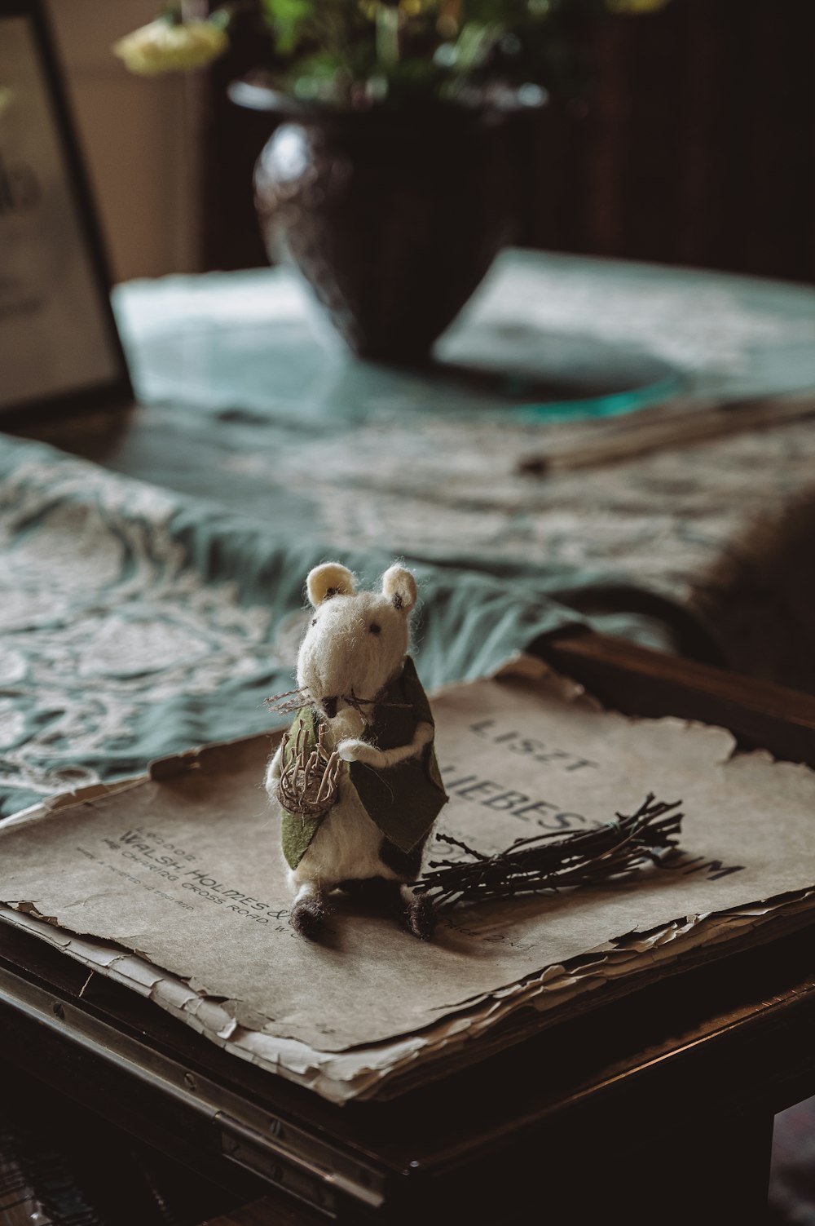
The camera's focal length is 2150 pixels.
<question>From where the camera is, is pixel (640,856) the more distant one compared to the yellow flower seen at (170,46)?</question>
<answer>no</answer>
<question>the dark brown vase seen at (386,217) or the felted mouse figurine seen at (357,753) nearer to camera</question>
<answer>the felted mouse figurine</answer>
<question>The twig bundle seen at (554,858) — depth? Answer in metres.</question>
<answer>0.806 metres</answer>
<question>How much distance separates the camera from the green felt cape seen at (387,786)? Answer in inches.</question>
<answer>30.3 inches</answer>
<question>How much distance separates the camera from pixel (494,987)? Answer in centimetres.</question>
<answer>73.8 centimetres</answer>
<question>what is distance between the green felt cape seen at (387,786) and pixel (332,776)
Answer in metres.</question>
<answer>0.020 metres</answer>
